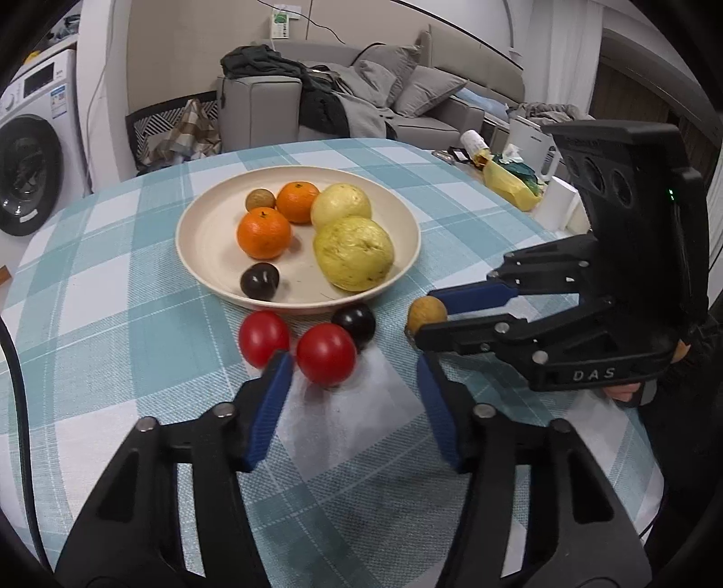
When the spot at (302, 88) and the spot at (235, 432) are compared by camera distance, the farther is the spot at (302, 88).
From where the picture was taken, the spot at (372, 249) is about 16 centimetres away.
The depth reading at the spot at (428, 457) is 12 centimetres.
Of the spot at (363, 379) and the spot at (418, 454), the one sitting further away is the spot at (363, 379).
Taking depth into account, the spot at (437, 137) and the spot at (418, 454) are 141 centimetres apart.
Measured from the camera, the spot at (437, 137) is 120 centimetres away.
